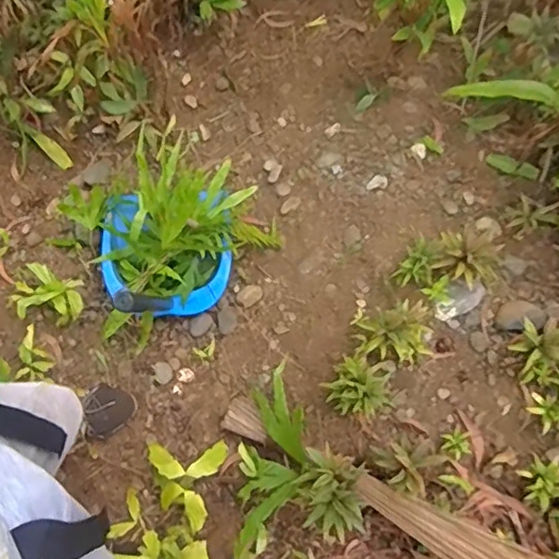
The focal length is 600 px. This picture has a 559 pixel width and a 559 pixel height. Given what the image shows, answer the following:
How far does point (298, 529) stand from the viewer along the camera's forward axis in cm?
128.8

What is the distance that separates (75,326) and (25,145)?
497 millimetres

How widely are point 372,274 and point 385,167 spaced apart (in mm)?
283

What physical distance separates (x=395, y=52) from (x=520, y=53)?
0.276 metres

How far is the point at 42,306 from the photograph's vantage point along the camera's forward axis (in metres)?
1.323

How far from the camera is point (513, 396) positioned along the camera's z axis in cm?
134.2

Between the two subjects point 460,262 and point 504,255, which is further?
point 504,255

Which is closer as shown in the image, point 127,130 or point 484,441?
point 484,441

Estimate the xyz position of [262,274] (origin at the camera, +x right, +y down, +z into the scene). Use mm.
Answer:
(-48, -11, 1416)

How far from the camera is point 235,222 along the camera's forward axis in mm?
1452

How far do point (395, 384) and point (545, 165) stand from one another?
62.1cm

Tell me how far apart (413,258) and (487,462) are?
17.57 inches

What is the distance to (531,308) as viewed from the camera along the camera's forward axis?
136.5 cm

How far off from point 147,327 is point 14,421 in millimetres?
792

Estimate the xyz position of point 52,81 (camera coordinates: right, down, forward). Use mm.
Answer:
(-586, -507, 1483)

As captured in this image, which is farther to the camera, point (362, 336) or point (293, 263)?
point (293, 263)

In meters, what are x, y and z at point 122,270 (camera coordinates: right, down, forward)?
(-0.362, -0.019, 1.337)

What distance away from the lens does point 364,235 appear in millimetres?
1429

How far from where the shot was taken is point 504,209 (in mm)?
1448

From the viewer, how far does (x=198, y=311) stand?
52.55 inches

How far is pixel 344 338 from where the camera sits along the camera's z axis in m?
1.392
